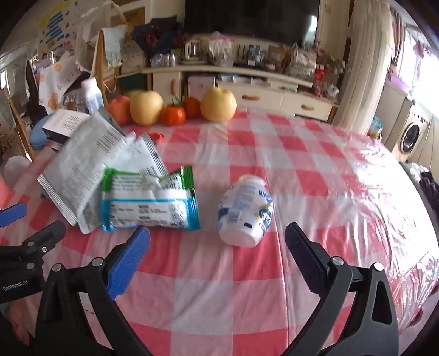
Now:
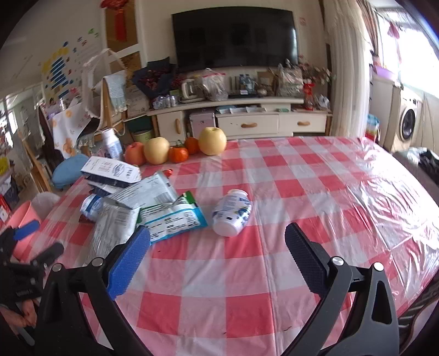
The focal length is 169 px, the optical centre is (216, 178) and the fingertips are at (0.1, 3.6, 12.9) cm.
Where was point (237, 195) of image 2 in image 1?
[255, 186]
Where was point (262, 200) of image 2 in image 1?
[283, 196]
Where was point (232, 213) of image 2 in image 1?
[252, 217]
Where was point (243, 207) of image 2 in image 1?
[264, 206]
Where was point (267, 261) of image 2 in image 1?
[289, 287]
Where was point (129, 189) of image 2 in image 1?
[100, 158]
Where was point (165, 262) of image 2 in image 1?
[146, 278]
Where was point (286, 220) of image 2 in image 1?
[311, 228]
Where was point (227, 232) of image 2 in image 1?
[240, 243]
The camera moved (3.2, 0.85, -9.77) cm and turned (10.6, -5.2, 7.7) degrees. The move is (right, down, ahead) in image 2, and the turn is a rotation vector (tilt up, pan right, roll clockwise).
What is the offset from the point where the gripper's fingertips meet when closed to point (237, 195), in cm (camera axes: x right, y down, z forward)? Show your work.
In image 1: (255, 186)
Lens distortion: small
Corrected for the turn = (255, 186) rotated by (-10.6, 5.2, -7.7) degrees = (276, 212)
Parallax in x = 276 - 237 = 39 px
Pixels from centre = 276 - 216 = 60 px
Depth = (focal length · move right - pixels from centre · move ahead) / parallax = (169 · 3.2 - 60 · (-9.77)) / 39 = (540.8 - (-586.2)) / 39 = 1127 / 39 = 28.9 cm
Right of the camera = (x - centre x) · depth / focal length = (237 - 216) · 28.9 / 169 = 3.6 cm
Down from the camera = (y - centre y) · depth / focal length = (195 - 178) · 28.9 / 169 = 2.9 cm
Offset = (right, down, depth) - fingertips = (3.6, 2.9, 28.9) - (0.1, 3.6, 12.9) = (3.5, -0.7, 16.0) cm
Between the fingers? no
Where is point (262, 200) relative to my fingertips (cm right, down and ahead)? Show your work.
In image 1: (283, 196)
Lens distortion: small
Corrected for the turn = (283, 196) rotated by (-10.6, 5.2, -7.7) degrees = (308, 219)
Parallax in x = 308 - 262 = 46 px
Pixels from centre = 308 - 216 = 92 px
Depth = (focal length · move right - pixels from centre · move ahead) / parallax = (169 · 3.2 - 92 · (-9.77)) / 46 = (540.8 - (-898.84)) / 46 = 1439.64 / 46 = 31.3 cm
Right of the camera ≈ 8.8 cm
Down from the camera ≈ 4.2 cm
Offset = (right, down, depth) - fingertips = (8.8, 4.2, 31.3) - (0.1, 3.6, 12.9) = (8.7, 0.6, 18.4) cm
Between the fingers? no
